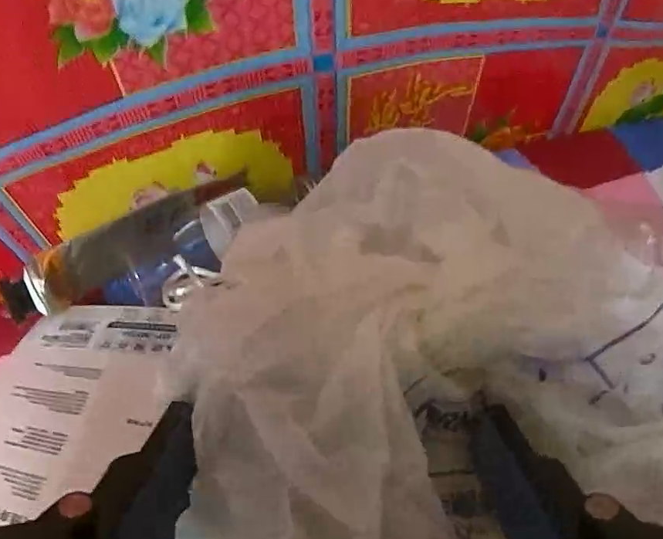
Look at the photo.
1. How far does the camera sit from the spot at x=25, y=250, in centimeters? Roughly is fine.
19
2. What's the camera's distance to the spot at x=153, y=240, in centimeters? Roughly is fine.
19
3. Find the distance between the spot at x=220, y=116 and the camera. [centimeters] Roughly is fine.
17
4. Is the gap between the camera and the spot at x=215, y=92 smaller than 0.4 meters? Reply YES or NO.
YES
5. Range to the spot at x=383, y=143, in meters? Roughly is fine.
0.10
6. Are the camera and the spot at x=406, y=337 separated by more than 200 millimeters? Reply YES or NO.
NO
